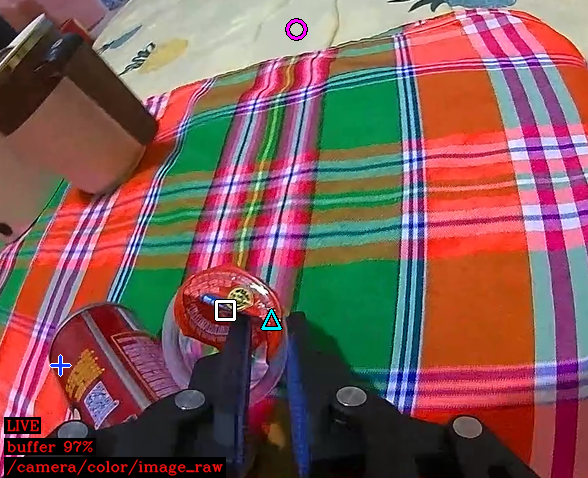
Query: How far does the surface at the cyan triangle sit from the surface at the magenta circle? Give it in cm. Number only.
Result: 44.3
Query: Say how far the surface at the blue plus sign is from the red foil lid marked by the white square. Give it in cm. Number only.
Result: 7.3
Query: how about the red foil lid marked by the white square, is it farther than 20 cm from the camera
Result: nope
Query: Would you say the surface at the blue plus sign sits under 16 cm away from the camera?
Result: yep
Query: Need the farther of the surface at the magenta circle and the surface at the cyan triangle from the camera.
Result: surface at the magenta circle
